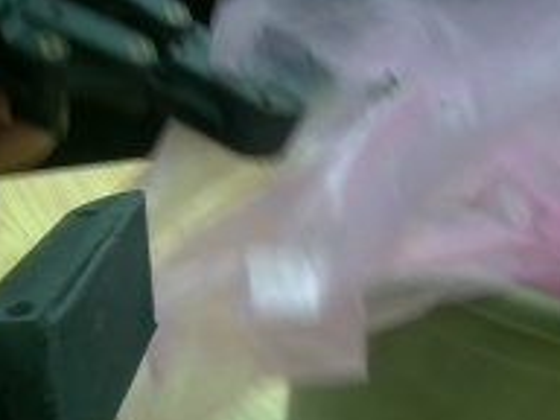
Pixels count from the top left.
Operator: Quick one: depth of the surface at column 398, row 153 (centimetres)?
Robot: I'd say 15.0 cm.
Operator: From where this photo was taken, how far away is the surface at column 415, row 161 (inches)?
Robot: I'd say 5.8 in.
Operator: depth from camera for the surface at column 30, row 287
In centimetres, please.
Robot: 7.3 cm from the camera.
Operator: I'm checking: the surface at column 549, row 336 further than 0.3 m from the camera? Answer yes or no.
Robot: no
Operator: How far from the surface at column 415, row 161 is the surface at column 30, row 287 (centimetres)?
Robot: It's about 9.7 cm.
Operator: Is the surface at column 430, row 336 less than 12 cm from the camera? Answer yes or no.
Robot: no
